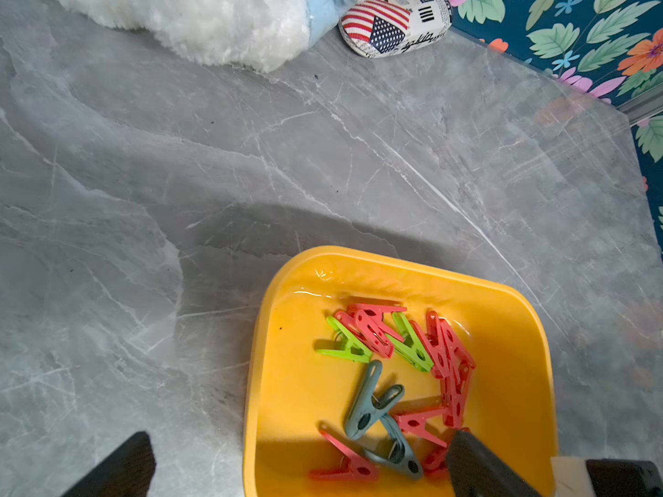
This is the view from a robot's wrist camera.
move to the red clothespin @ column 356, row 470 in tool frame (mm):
36 to the right, 136 down, 79 forward
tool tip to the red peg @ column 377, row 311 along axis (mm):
155
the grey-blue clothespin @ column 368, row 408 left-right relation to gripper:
right
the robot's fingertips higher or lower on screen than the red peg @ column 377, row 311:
lower
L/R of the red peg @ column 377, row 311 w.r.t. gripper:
right
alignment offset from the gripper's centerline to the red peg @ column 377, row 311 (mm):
59 to the right, 55 down
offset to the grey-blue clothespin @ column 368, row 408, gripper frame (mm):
47 to the right, 104 down, 104 forward
